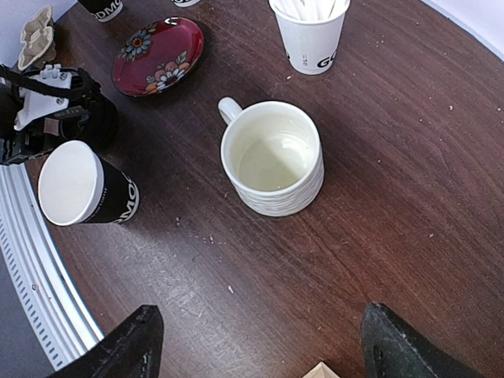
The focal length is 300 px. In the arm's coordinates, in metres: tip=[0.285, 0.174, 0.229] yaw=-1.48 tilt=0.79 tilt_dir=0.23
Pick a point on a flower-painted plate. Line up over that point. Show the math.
Flower-painted plate: pixel (162, 51)
Spot straight below the gripper: (291, 290)
Gap right in the picture ≈ -0.179 m
Gap up in the picture ≈ 0.342 m
Picture right, in the arm's axes = (cos(yaw), sin(yaw)) = (cos(-1.48), sin(-1.48)) = (0.091, -0.996)
Picture up, in the arm's axes = (-sin(yaw), cos(yaw)) = (0.996, 0.091)
Move = gap right × picture right + gap up × picture up = -0.179 × (0.091, -0.996) + 0.342 × (0.996, 0.091) = (0.324, 0.209) m
Target = tip + move = (0.285, 0.174) + (0.324, 0.209) = (0.609, 0.383) m
Distance to move = √(0.324² + 0.209²) = 0.386 m
Lined up before the move (within 0.02 m)? 0.386 ≥ 0.02, so no
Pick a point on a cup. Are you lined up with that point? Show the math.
Cup: pixel (271, 152)
Spot straight below the gripper: (291, 290)
Gap right in the picture ≈ -0.015 m
Gap up in the picture ≈ 0.147 m
Picture right, in the arm's axes = (cos(yaw), sin(yaw)) = (cos(-1.48), sin(-1.48)) = (0.091, -0.996)
Picture up, in the arm's axes = (-sin(yaw), cos(yaw)) = (0.996, 0.091)
Move = gap right × picture right + gap up × picture up = -0.015 × (0.091, -0.996) + 0.147 × (0.996, 0.091) = (0.145, 0.028) m
Target = tip + move = (0.285, 0.174) + (0.145, 0.028) = (0.430, 0.202) m
Distance to move = √(0.145² + 0.028²) = 0.148 m
Lined up (within 0.02 m)? 0.148 ≥ 0.02, so no
